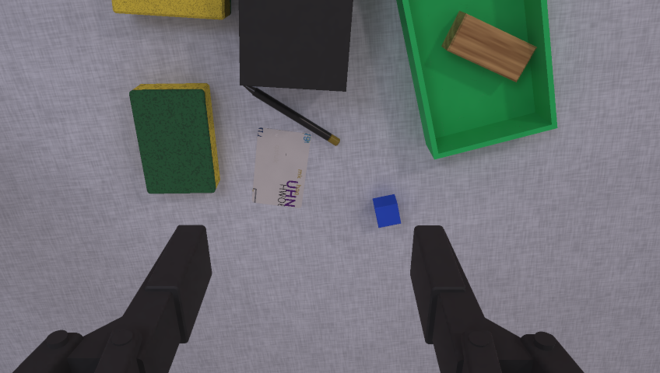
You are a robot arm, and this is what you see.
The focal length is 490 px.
Along the optical axis, the sponge near (x=176, y=137) is offset behind the box near (x=295, y=43) by 86 mm.
The distance of the spot at pixel (x=83, y=102) from the spot at pixel (x=12, y=190) is about 135 mm.
The estimated distance from the block near (x=488, y=47) to the pen near (x=293, y=115) is 190 mm.
Judging by eye, the tray near (x=472, y=88) is 482 mm from the camera.
The spot at pixel (x=310, y=282) lies at roughly 580 mm from the camera.
Judging by eye, the pen near (x=293, y=115) is 485 mm from the camera.
The picture puts the block near (x=488, y=47) at a depth of 439 mm.
